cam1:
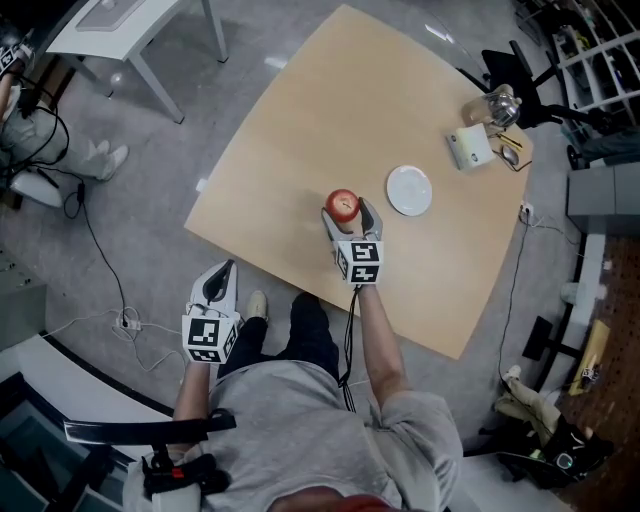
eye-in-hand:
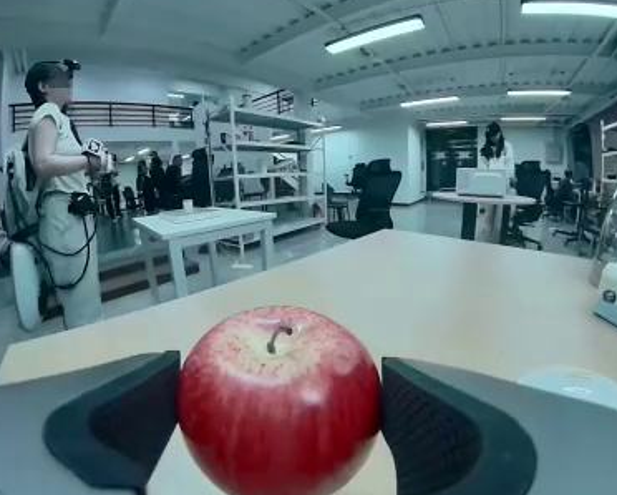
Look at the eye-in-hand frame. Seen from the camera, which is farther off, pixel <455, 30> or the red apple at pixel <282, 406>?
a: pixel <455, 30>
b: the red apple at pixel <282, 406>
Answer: a
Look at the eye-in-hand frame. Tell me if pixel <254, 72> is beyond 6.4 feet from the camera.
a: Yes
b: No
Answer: a
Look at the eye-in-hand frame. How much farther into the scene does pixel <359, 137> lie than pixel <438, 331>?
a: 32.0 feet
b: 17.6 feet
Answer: b
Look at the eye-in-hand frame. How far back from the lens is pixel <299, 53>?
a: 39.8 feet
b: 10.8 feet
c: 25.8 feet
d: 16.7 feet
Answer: b
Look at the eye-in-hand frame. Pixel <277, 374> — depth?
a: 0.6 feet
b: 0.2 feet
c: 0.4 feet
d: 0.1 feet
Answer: b
